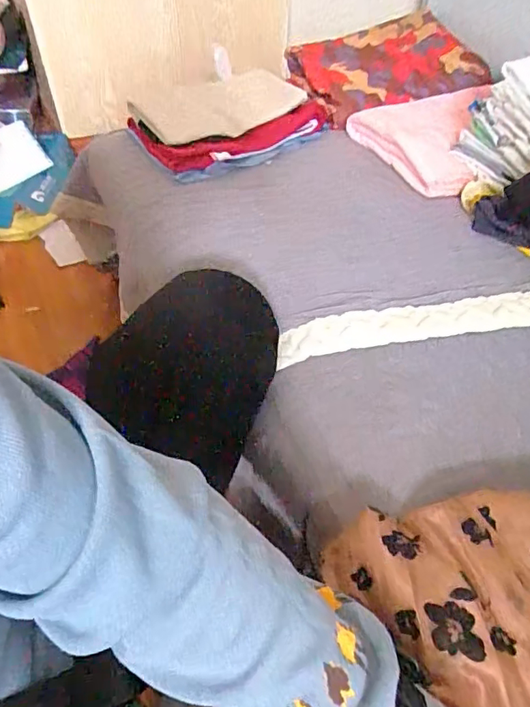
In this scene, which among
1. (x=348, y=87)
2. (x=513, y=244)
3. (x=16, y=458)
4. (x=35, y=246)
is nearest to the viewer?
(x=16, y=458)

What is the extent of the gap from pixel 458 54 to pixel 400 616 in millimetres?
931

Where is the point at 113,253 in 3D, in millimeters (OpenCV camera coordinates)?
(-323, -213, 1117)

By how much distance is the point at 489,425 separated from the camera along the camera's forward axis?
1.575ft

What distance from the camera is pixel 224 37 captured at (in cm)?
137.0

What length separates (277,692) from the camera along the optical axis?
24.6 cm

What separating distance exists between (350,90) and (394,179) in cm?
25.2

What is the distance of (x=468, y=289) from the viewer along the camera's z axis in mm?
602

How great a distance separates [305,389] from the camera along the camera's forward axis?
21.11 inches

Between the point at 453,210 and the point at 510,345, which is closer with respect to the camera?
the point at 510,345

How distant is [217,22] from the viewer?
4.227 ft

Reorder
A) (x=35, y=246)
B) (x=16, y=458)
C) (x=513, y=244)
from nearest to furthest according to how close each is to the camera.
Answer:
(x=16, y=458)
(x=513, y=244)
(x=35, y=246)

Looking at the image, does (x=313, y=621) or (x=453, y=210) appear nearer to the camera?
(x=313, y=621)

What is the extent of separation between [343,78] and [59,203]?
59.9 cm

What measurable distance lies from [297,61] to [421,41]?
8.91 inches

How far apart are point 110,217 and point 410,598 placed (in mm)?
914

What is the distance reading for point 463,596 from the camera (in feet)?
1.159

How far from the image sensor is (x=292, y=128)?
2.744 feet

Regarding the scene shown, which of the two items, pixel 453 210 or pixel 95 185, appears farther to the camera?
pixel 95 185

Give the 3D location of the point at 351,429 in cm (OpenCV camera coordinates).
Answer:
(8.4, 7.3, 49.2)

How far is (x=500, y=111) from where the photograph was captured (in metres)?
0.716

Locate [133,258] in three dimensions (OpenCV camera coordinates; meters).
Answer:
(-0.277, -0.200, 1.102)

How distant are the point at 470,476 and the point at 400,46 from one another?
2.724ft
